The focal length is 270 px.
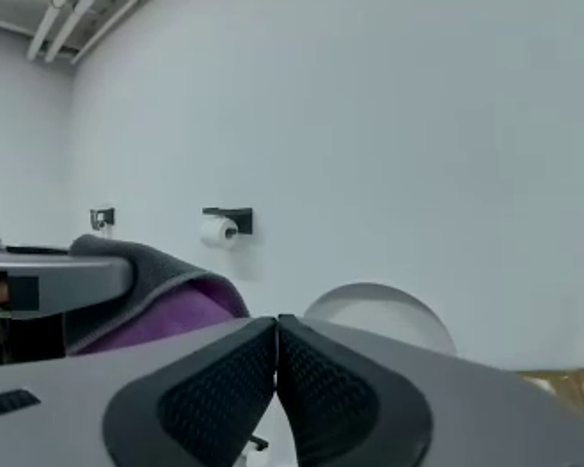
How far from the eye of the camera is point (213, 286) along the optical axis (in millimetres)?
176

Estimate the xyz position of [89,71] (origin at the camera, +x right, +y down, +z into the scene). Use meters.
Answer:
(-1.751, -1.331, 1.676)

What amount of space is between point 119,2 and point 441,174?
2.634 m

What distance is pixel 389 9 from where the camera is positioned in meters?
0.613

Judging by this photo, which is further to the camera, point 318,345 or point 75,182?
point 75,182

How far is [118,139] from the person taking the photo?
140.3 cm

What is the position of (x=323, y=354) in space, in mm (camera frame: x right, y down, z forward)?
(11, 40, 87)

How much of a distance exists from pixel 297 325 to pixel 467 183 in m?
0.682

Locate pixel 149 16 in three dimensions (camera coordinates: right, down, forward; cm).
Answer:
(-88.2, -131.5, 119.2)

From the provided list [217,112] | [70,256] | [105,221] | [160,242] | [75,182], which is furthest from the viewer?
[75,182]

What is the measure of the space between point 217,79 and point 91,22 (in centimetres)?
218.3

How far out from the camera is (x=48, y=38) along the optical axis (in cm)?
149.1

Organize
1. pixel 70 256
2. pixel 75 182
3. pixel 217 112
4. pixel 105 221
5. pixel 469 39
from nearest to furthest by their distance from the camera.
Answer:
pixel 70 256
pixel 469 39
pixel 217 112
pixel 105 221
pixel 75 182

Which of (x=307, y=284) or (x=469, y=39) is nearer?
(x=469, y=39)

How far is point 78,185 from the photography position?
1792 mm

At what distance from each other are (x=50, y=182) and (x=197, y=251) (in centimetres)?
202.2

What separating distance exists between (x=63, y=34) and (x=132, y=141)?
1.338 m

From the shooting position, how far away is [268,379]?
0.359ft

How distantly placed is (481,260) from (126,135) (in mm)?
1750

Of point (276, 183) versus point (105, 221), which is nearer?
point (276, 183)

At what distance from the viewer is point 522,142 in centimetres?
52.3

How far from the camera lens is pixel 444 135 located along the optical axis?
615 millimetres

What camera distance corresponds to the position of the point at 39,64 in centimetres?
158.6
